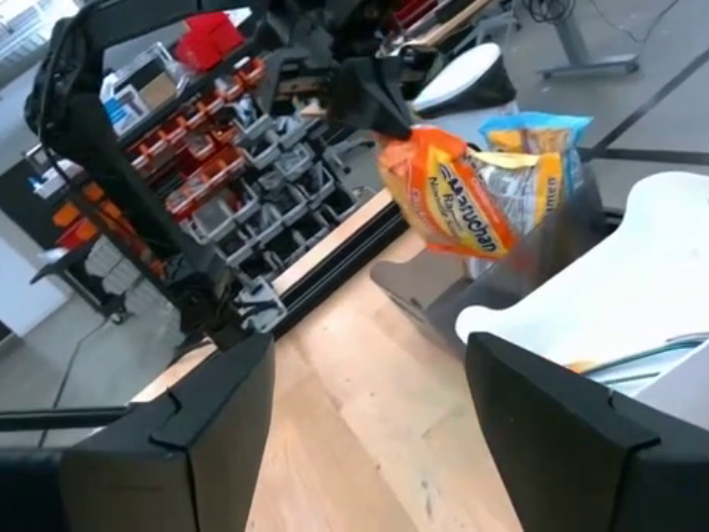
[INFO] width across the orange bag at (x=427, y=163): 8cm
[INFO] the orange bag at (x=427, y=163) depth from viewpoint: 39cm
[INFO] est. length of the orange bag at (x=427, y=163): 11cm
